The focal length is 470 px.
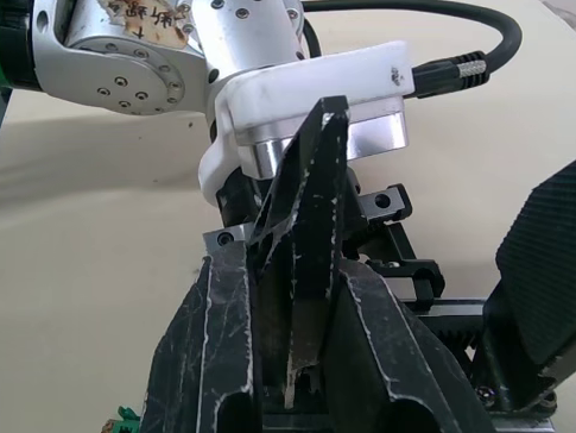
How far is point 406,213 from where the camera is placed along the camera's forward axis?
14.2cm

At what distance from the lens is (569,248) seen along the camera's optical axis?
0.244 feet

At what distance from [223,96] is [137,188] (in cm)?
11.9

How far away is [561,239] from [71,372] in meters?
0.166

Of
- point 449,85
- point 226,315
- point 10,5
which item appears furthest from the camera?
point 10,5

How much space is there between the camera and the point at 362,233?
14.2cm

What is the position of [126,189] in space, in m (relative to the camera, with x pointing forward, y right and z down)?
(0.230, -0.080, -0.013)

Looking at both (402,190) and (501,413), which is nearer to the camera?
(501,413)

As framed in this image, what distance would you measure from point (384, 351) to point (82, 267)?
0.560 ft

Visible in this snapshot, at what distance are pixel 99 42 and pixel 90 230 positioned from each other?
8.5 cm

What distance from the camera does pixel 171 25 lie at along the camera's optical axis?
188mm

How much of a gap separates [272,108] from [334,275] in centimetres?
4.7

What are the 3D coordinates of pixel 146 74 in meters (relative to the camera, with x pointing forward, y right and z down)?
(0.193, -0.059, -0.060)

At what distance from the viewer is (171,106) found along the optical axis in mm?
209

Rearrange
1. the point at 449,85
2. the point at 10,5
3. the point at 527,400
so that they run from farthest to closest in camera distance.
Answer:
the point at 10,5 > the point at 449,85 > the point at 527,400

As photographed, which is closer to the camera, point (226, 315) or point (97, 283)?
point (226, 315)

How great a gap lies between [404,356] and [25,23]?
195mm

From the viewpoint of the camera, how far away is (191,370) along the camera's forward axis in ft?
0.196

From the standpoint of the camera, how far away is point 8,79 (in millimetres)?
197

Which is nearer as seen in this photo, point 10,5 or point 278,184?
point 278,184

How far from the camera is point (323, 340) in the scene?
0.083 metres

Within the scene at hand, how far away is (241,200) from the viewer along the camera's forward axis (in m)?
0.163

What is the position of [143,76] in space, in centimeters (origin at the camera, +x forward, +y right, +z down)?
(19.4, -6.1, -5.9)
